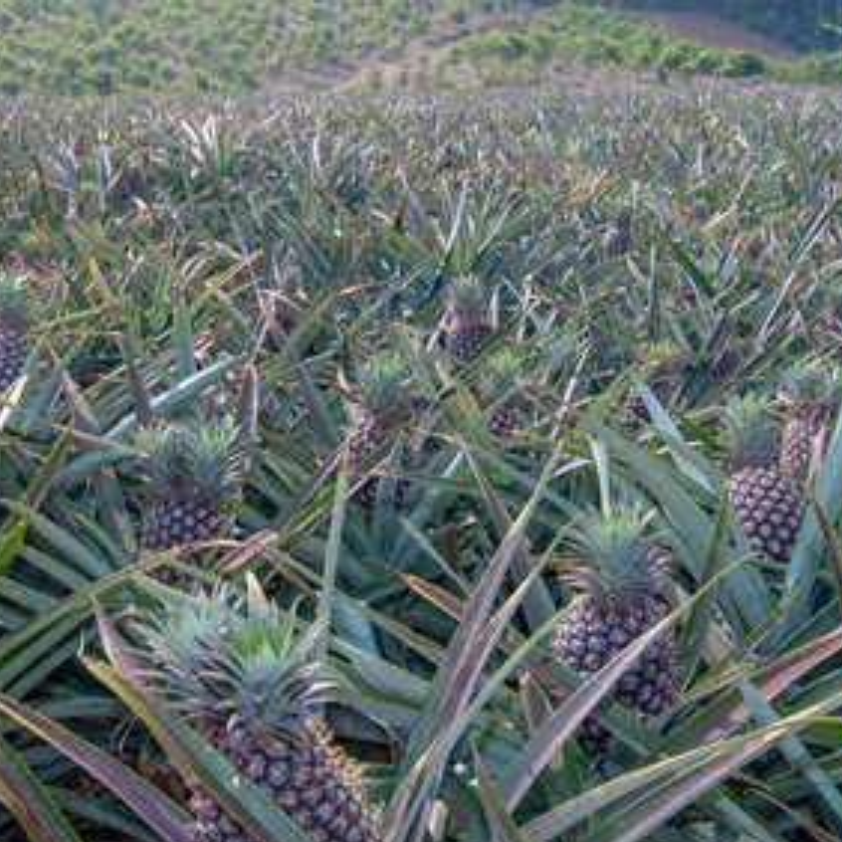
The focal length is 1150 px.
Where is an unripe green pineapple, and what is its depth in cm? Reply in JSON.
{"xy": [276, 759], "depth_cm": 78.9}
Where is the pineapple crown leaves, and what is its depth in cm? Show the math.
Pixel: (237, 661)
Edge pixels: (150, 622), (326, 700)
Apparent size = √((326 − 150)² + (700 − 622)²) = 193 px
Physical size ≈ 12.9 cm
Depth = focal length × physical size / apparent size = 1150 × 12.9 / 193 = 76.9 cm
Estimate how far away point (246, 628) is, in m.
0.762
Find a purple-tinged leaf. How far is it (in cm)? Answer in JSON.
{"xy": [108, 777], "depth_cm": 85.7}
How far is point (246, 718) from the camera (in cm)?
76.6
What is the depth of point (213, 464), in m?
1.276
